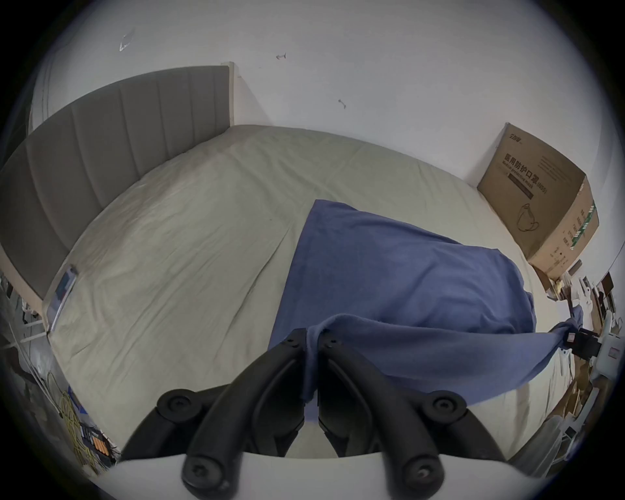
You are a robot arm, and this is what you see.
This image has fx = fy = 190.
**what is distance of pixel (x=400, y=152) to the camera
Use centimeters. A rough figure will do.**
79

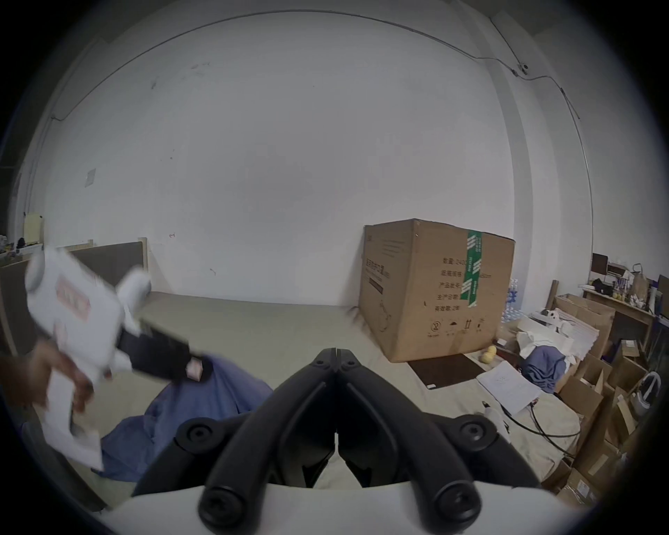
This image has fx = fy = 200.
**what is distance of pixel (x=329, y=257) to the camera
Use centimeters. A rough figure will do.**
116

